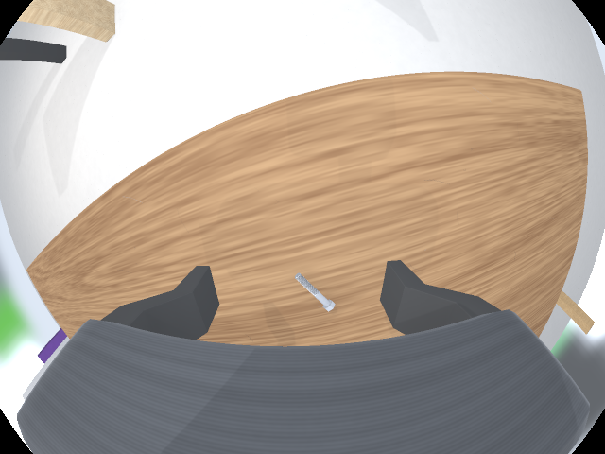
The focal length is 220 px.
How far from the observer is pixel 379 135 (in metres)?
0.093

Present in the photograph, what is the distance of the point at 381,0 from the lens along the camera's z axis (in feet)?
1.890

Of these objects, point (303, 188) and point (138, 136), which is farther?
point (138, 136)

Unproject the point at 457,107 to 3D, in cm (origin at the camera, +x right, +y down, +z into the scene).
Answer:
(8.2, -6.4, 8.4)

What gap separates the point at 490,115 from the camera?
83 millimetres

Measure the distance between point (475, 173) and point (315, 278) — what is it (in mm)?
114

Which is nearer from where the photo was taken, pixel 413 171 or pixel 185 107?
pixel 413 171

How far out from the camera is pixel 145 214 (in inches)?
4.34

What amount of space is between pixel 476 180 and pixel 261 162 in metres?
0.121

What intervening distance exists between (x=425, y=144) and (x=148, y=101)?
1213mm

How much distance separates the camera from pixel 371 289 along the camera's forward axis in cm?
12.5

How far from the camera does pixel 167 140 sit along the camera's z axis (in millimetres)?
851

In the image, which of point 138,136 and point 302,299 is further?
point 138,136

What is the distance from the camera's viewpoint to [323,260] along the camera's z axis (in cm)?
11.8

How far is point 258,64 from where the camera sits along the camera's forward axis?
73.4 centimetres

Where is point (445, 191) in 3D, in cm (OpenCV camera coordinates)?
(7.8, -1.9, 10.1)

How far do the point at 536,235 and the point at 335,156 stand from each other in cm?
18.8
